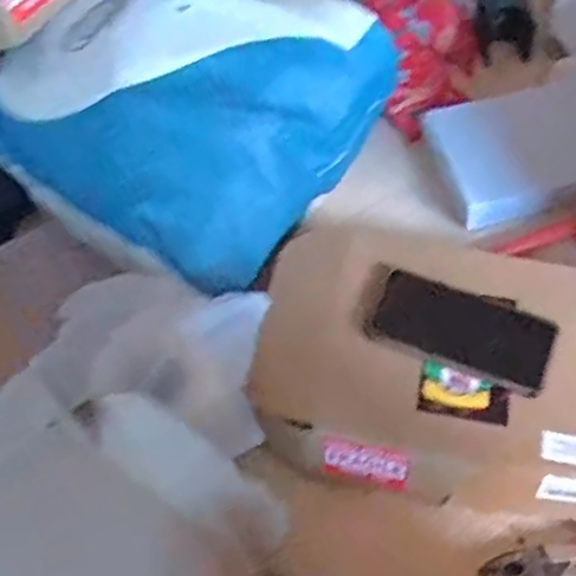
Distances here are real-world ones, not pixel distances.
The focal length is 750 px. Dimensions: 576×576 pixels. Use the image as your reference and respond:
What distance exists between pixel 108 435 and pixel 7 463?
8.4 cm

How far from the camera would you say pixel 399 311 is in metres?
0.673

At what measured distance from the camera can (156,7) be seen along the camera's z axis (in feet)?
2.399

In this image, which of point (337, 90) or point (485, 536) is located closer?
point (485, 536)

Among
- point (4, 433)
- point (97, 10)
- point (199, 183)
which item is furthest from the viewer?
point (97, 10)

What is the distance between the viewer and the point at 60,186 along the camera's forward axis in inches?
29.18

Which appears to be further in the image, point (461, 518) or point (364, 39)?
point (364, 39)

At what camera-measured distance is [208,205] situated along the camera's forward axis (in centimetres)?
70.4

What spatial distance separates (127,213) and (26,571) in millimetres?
315

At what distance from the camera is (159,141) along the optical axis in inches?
26.98

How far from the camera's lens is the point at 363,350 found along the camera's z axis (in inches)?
26.06

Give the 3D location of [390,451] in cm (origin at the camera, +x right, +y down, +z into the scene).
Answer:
(9.0, 14.2, 64.6)

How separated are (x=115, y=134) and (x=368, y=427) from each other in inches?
13.55

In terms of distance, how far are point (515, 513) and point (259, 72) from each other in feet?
1.538

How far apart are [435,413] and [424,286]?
115 millimetres

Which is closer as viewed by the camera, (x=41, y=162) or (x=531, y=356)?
(x=531, y=356)

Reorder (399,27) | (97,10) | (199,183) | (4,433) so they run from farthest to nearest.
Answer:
(399,27)
(97,10)
(199,183)
(4,433)

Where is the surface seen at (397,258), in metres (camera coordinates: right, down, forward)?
(0.104, -0.028, 0.705)

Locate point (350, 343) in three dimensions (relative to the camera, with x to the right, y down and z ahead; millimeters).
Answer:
(56, 49, 664)

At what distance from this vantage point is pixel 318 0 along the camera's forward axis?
0.770 metres

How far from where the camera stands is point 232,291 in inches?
27.57

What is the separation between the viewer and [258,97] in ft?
2.407

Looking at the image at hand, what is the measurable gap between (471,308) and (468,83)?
464 millimetres
